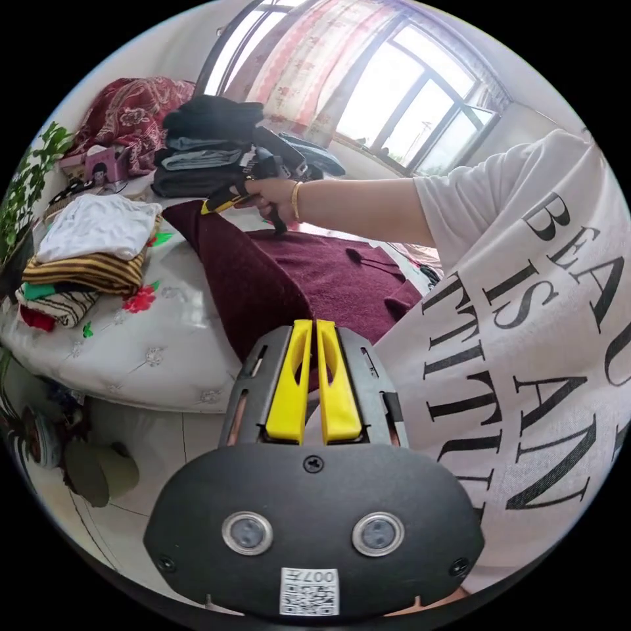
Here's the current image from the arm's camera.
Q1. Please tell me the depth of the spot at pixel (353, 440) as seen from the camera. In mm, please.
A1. 61 mm.

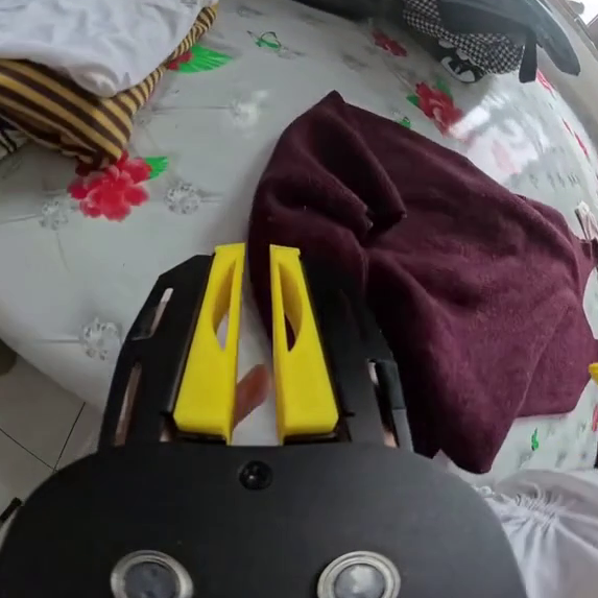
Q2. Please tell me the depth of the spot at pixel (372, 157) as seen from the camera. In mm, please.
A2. 276 mm.

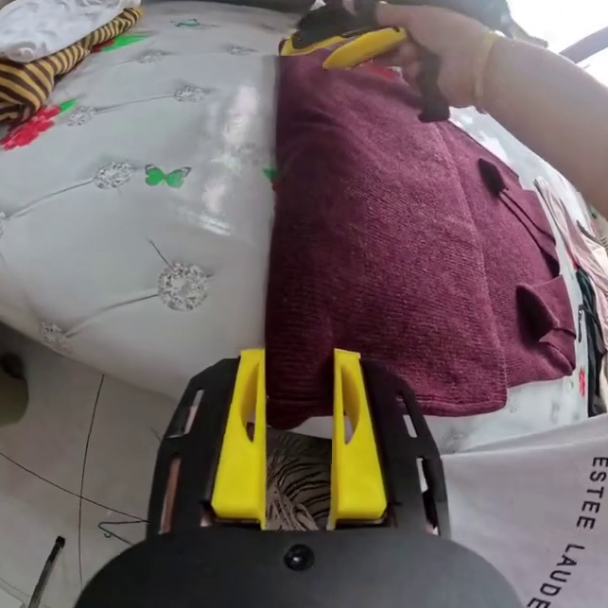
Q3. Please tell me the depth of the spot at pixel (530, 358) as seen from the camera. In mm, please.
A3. 284 mm.

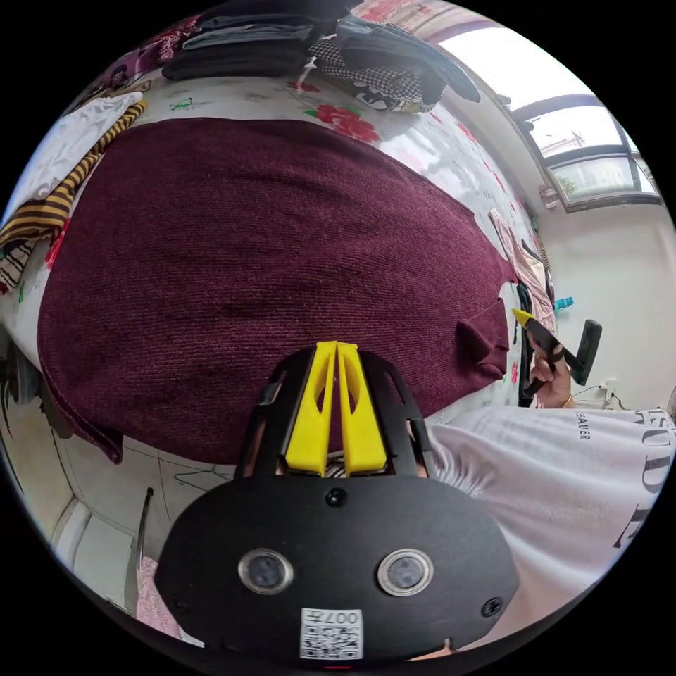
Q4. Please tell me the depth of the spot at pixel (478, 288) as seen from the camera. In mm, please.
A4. 375 mm.

